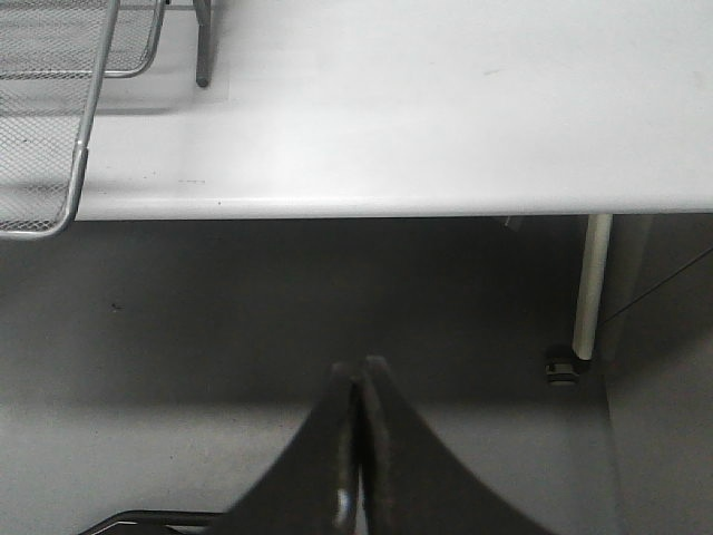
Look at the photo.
(1) how far past point 338,69 is point 403,289, depth-wise
Options: 3.285 metres | 1.546 metres | 0.727 metres | 0.342 metres
Solution: 0.727 metres
(2) nearer the camera? point 236,378 or point 676,488
Options: point 236,378 | point 676,488
Solution: point 676,488
(3) Point 19,54 is how far from the camera?
Options: 0.301 metres | 0.472 metres
Solution: 0.472 metres
(4) Quick one: depth of point 22,391?
Options: 1.589 metres | 1.126 metres | 0.799 metres
Solution: 1.126 metres
(5) Judge whether point 390,264 lies more than 0.7 metres away from the camera.
Options: No | Yes
Solution: Yes
